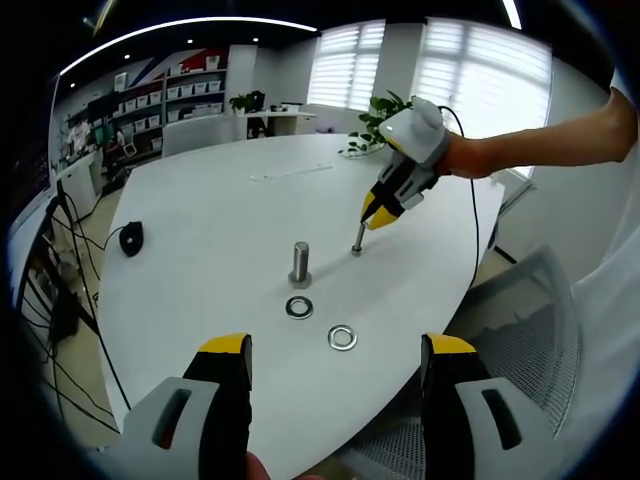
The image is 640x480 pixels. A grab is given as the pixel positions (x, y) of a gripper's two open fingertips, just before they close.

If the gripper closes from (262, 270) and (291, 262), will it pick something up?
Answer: No

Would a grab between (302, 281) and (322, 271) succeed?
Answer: No

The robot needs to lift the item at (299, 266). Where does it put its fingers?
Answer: [[290, 267], [310, 258]]

